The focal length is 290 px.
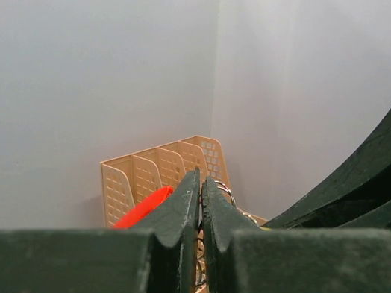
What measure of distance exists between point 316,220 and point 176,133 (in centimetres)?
72.9

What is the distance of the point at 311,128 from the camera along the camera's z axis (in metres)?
0.744

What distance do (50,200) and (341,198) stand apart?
61.3 centimetres

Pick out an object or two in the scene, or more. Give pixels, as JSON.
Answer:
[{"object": "thin metal wire keyring", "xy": [224, 188]}]

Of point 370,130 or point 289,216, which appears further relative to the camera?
point 370,130

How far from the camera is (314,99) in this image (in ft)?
2.373

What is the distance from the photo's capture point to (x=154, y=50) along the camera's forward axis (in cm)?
72.8

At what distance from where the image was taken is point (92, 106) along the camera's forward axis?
0.641 metres

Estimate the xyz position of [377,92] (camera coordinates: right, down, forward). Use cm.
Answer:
(40.2, -11.9, 63.0)

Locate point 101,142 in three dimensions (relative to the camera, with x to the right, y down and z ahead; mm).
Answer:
(-216, -9, 674)

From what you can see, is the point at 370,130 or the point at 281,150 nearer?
the point at 370,130

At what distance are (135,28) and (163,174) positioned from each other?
352mm

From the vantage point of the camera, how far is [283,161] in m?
0.814

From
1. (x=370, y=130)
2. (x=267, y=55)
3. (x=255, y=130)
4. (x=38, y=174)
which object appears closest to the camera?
(x=38, y=174)

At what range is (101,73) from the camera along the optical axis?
64.0cm

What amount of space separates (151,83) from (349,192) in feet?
2.202

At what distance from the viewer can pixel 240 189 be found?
928 mm

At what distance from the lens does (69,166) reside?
2.062 ft
